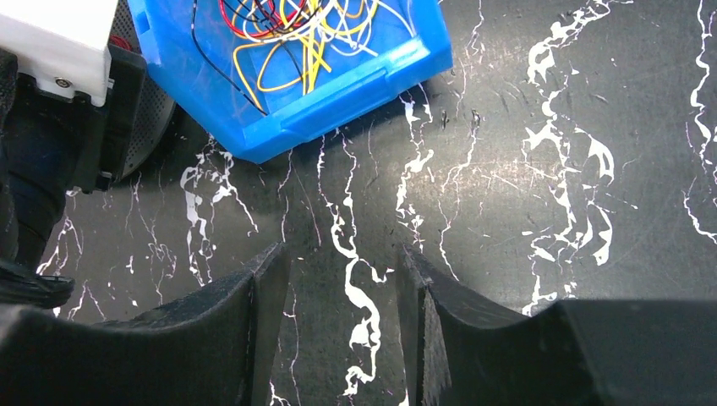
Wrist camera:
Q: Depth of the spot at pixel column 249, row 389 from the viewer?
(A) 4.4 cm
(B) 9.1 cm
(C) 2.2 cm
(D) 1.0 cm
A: (B)
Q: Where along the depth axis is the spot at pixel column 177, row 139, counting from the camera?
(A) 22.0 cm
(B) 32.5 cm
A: (B)
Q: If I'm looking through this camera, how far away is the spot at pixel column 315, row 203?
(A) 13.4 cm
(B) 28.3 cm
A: (B)
